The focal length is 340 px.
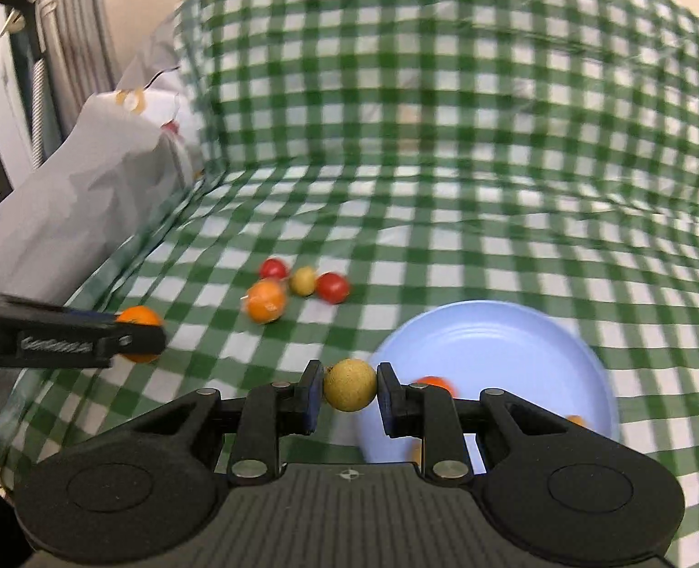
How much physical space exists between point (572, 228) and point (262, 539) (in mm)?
478

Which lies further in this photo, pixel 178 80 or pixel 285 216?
pixel 178 80

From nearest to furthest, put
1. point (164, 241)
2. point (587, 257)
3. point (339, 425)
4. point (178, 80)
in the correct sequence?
point (339, 425) → point (587, 257) → point (164, 241) → point (178, 80)

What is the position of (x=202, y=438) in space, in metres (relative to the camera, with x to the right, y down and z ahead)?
(-0.035, 0.037, 0.070)

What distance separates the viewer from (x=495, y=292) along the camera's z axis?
32.3 cm

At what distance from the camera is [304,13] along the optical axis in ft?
1.402

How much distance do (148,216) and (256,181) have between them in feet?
0.630

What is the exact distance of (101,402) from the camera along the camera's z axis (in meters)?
0.251

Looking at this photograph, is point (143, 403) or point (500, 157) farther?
point (500, 157)

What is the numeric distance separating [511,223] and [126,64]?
3.621 ft

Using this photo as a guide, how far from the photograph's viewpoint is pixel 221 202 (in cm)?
50.4

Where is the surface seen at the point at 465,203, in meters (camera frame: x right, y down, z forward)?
(0.159, -0.111, 0.442)

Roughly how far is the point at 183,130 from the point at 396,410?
57.2 cm

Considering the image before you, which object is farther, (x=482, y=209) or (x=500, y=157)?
(x=500, y=157)

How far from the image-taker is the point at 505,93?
0.432 m

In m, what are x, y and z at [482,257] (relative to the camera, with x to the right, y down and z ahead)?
(0.148, -0.029, 0.361)

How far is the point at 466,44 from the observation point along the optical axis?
0.404 metres

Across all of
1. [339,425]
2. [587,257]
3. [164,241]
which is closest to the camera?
[339,425]

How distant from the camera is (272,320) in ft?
1.044

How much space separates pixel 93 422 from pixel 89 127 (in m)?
0.412

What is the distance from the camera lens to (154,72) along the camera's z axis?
0.486 m

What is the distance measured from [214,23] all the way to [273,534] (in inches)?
27.29

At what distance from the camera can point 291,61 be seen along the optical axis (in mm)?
466
